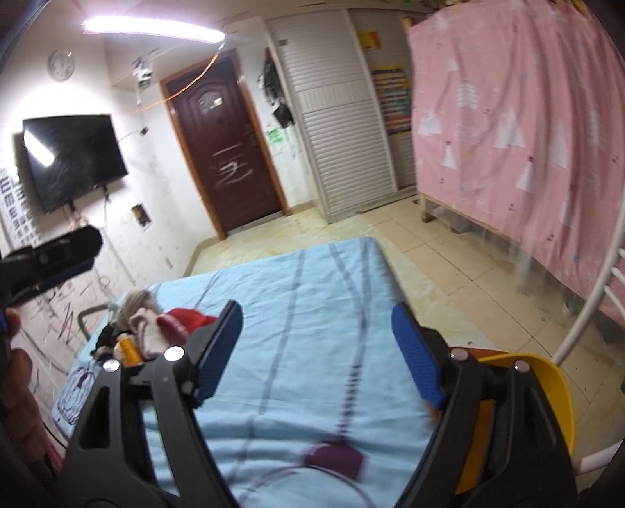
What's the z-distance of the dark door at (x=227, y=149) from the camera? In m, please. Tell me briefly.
Along the camera's viewing axis, the dark door at (x=227, y=149) is 2.369 metres out.
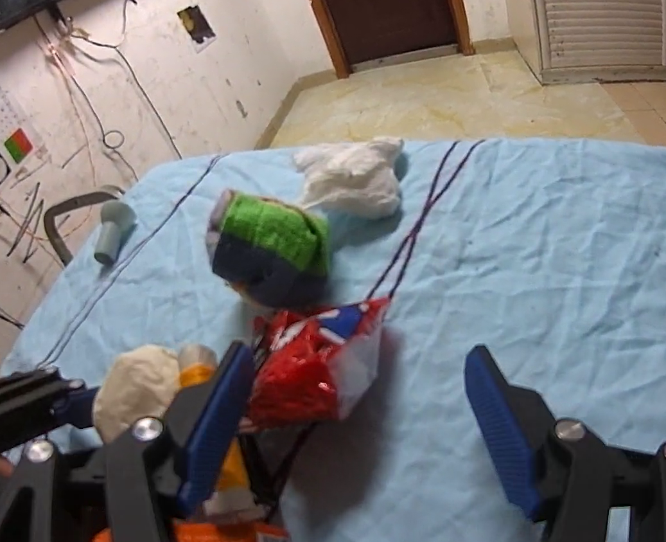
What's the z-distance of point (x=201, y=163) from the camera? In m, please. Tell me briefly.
Along the camera's viewing axis, point (x=201, y=163) is 0.334 metres out.
